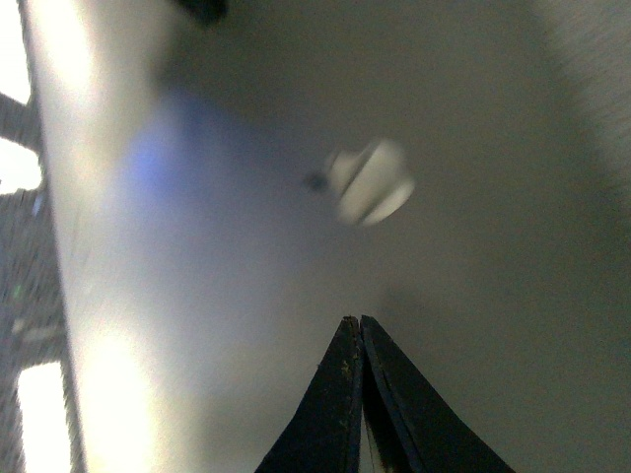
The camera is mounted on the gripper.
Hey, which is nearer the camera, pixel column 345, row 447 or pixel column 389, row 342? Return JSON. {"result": "pixel column 345, row 447"}
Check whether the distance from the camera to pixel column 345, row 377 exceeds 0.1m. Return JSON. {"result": false}
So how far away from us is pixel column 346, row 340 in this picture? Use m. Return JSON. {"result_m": 0.087}
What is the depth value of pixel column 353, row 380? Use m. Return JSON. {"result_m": 0.075}
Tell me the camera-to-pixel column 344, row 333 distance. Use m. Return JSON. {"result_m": 0.089}
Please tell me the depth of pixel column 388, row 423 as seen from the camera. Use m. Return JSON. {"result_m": 0.075}
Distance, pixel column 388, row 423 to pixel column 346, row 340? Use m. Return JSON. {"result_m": 0.019}
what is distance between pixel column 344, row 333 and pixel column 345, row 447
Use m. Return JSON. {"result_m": 0.031}
